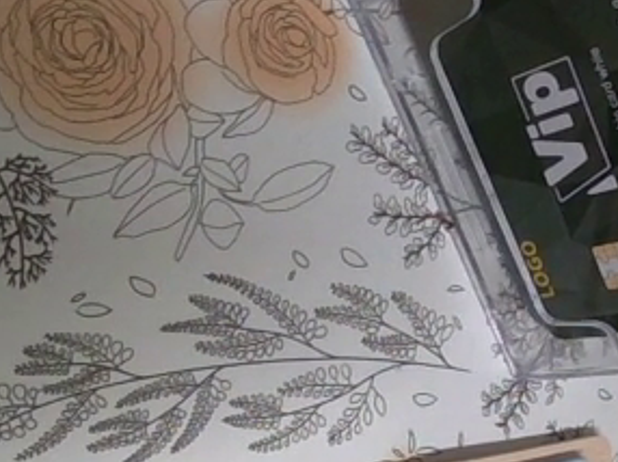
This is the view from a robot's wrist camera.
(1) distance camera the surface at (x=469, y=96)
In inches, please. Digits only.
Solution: 7.4
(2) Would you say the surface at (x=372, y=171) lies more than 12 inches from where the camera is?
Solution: no
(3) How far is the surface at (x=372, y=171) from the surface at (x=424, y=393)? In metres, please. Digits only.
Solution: 0.052
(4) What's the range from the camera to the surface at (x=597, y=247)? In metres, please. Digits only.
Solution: 0.177
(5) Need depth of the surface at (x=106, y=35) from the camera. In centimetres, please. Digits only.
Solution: 16.3
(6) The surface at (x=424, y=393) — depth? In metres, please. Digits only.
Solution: 0.190
